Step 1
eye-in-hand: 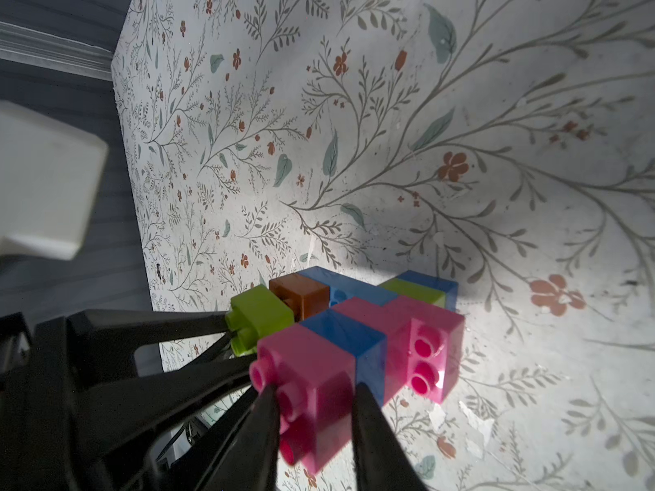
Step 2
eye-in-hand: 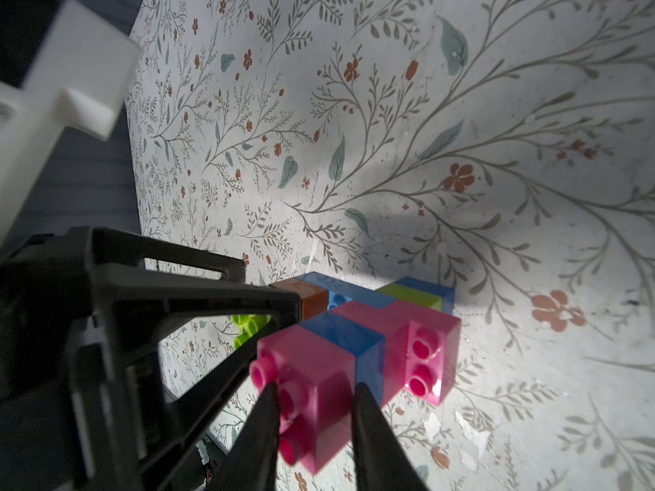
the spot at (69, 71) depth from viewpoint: 7.7 centimetres
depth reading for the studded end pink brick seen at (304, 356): 9.3 centimetres
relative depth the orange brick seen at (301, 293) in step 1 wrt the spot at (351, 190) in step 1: -5.5 centimetres
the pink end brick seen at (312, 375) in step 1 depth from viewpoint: 8.5 centimetres
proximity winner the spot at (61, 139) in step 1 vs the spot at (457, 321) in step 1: the spot at (61, 139) in step 1
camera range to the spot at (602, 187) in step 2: 11.8 centimetres
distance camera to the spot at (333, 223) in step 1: 22.0 centimetres
